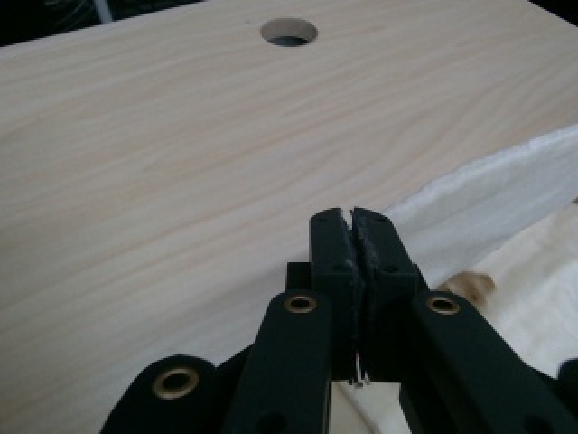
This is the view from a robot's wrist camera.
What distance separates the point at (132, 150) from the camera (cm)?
Roughly 25.3 centimeters.
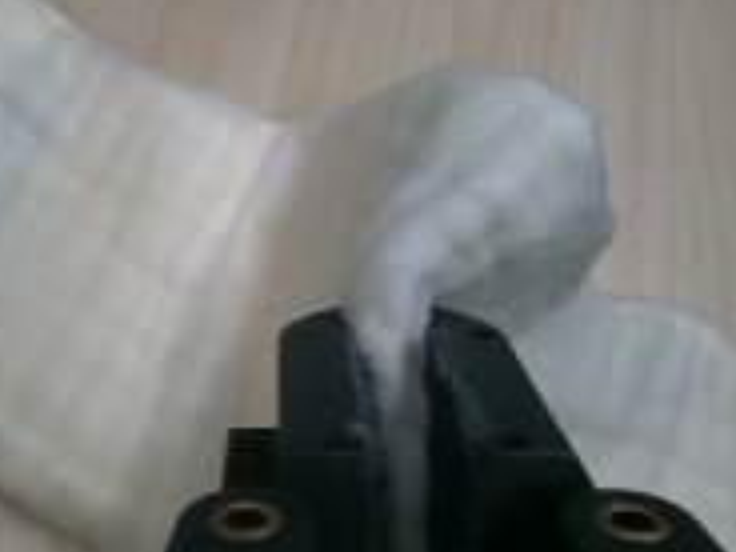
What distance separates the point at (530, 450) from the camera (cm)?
Roughly 7.8 centimeters.
